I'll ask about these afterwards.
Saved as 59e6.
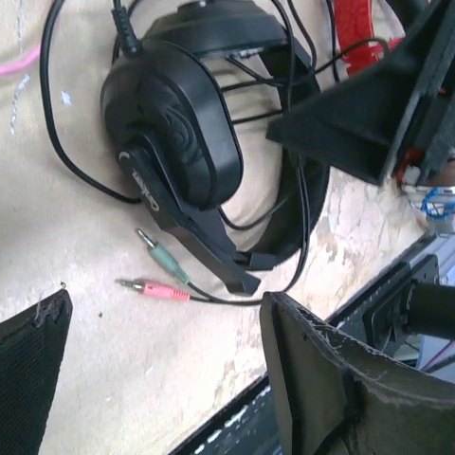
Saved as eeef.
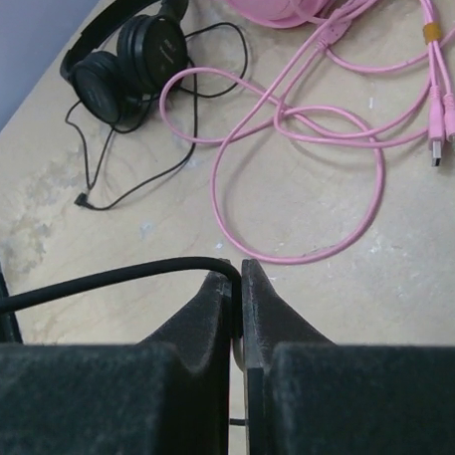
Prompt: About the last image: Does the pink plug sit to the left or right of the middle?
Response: Right

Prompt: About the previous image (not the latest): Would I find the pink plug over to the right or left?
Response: Left

